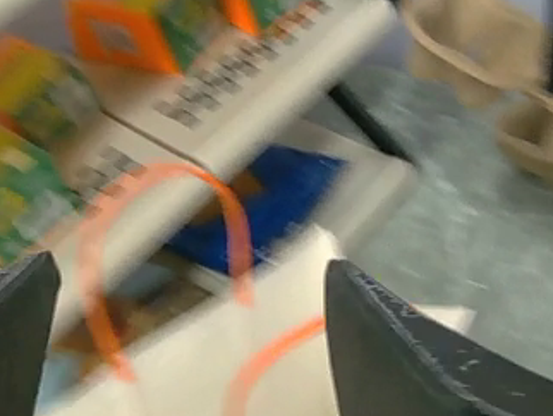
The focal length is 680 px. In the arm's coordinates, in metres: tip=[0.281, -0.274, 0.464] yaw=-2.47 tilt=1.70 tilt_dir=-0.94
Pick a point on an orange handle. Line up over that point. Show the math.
Orange handle: at (134, 183)
Spot straight below the gripper: below the image
Error right in the image ≈ -0.121 m
Error up in the image ≈ 0.283 m
Image right, in the arm's axes = (cos(yaw), sin(yaw)) = (cos(-2.47), sin(-2.47)) = (-0.783, -0.622)
Image up, in the arm's axes = (-sin(yaw), cos(yaw)) = (0.622, -0.783)
Move = error right × image right + error up × image up = -0.121 × (-0.783, -0.622) + 0.283 × (0.622, -0.783) = (0.271, -0.146) m
New position = tip + move = (0.281, -0.274) + (0.271, -0.146) = (0.552, -0.420) m
Length of the move = √(0.271² + (-0.146)²) = 0.308 m
Lined up before moving (within 0.02 m)? 0.308 ≥ 0.02, so no
